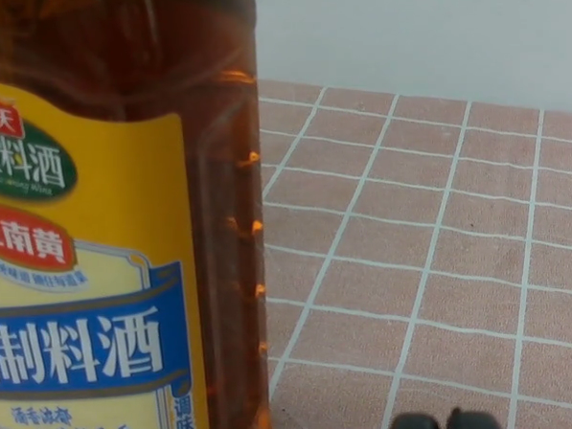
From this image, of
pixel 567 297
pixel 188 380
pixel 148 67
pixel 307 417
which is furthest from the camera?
pixel 567 297

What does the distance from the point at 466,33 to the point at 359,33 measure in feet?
0.23

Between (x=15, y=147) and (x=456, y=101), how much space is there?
42.2cm

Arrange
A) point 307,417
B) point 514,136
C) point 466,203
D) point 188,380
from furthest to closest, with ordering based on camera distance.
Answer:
point 514,136
point 466,203
point 307,417
point 188,380

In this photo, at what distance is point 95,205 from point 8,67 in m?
0.04

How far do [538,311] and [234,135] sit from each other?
0.735 ft

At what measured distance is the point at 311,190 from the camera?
0.50 metres

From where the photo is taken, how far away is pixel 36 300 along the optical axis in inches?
9.43

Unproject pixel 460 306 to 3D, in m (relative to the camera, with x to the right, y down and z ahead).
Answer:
(0.082, 0.044, 0.406)

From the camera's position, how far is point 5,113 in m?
0.21

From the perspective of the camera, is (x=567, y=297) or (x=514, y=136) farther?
(x=514, y=136)

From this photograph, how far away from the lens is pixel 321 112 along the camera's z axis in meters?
0.58

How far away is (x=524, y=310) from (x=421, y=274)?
0.06 metres

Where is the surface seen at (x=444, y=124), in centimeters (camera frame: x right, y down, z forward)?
(10.3, -6.0, 56.6)

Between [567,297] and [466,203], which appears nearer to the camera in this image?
[567,297]

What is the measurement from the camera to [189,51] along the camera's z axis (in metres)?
0.21

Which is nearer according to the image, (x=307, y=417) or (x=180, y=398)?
(x=180, y=398)

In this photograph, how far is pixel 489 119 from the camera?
57.1cm

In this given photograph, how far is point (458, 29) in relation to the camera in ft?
1.87

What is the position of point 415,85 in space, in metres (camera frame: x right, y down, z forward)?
(0.089, -0.090, 0.600)

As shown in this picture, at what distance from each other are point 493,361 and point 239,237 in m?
0.17

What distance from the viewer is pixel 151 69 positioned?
201 millimetres

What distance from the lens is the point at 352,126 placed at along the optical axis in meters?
0.56
